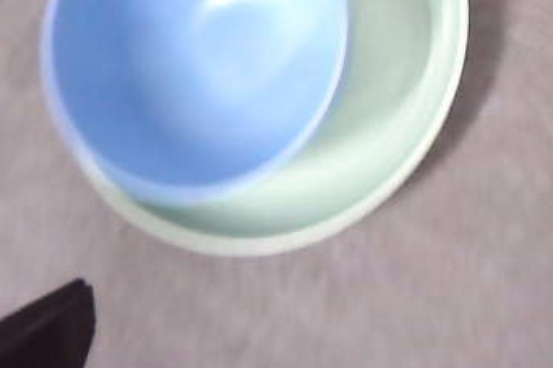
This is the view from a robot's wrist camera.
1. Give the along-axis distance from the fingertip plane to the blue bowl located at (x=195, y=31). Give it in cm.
23.5 cm
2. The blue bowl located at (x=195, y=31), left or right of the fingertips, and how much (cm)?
7.9 cm to the left
